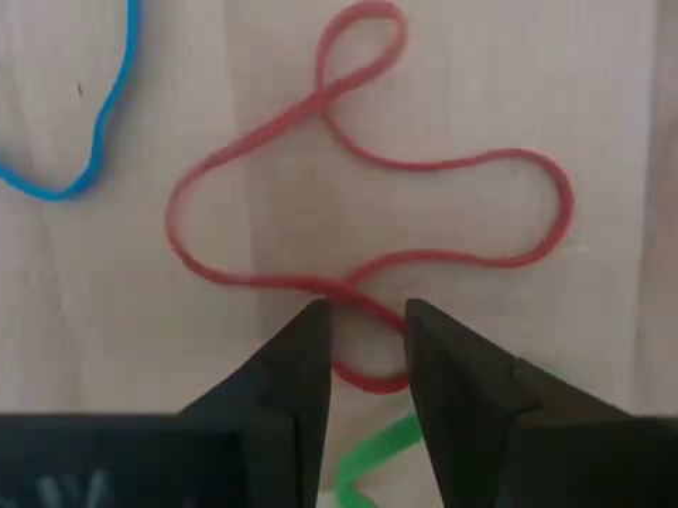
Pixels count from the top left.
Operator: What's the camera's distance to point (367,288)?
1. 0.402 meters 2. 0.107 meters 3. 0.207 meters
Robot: 2
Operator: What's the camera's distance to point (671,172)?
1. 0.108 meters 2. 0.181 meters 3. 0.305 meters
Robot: 1
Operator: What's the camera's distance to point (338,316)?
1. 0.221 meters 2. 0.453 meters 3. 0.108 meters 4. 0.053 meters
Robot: 3
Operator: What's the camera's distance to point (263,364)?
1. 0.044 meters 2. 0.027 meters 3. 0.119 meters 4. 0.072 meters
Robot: 4
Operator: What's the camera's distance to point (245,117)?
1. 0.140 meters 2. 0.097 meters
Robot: 2
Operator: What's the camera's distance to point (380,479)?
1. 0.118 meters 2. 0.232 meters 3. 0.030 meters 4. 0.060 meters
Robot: 1
